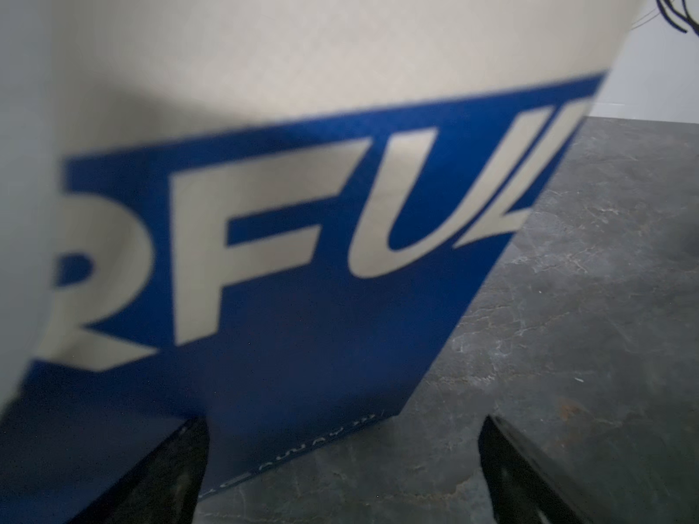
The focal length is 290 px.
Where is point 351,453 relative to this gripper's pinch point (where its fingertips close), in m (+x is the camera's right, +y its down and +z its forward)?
(0.003, 0.057, 0.080)

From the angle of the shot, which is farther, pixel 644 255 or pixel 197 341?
pixel 644 255

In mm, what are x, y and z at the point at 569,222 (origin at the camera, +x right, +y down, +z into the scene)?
(236, -40, 320)

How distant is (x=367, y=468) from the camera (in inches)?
6.74

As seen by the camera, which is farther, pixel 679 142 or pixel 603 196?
pixel 679 142

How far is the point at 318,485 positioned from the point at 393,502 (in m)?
0.042

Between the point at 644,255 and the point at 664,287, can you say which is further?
the point at 644,255

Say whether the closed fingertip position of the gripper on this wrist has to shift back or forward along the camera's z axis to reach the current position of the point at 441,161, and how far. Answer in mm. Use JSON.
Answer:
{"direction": "back", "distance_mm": 32}

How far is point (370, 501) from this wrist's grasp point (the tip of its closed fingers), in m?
0.101

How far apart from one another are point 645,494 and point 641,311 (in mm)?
141

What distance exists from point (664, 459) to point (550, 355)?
77 mm

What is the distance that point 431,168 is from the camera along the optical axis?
2.50 inches

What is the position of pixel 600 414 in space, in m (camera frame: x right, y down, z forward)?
(0.169, 0.097, 0.201)

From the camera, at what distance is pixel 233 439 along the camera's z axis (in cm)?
11.6

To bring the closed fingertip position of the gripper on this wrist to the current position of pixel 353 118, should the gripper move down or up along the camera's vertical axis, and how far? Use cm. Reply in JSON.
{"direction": "up", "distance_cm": 7.5}

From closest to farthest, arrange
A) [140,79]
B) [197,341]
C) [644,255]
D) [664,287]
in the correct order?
[140,79] < [197,341] < [664,287] < [644,255]

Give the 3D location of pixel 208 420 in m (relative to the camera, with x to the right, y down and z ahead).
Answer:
(-0.048, 0.051, 0.098)

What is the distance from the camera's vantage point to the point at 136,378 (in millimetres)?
72

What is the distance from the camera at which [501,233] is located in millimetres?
91

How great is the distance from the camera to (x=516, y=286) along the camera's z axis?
0.262 m

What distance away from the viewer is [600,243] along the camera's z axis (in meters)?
0.303

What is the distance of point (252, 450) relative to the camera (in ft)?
0.433

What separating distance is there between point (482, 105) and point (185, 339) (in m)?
0.081

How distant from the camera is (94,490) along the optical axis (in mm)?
98

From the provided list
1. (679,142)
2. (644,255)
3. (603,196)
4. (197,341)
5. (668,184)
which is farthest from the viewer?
(679,142)

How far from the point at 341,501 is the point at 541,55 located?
19.6 centimetres

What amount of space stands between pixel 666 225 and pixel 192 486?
0.473 m
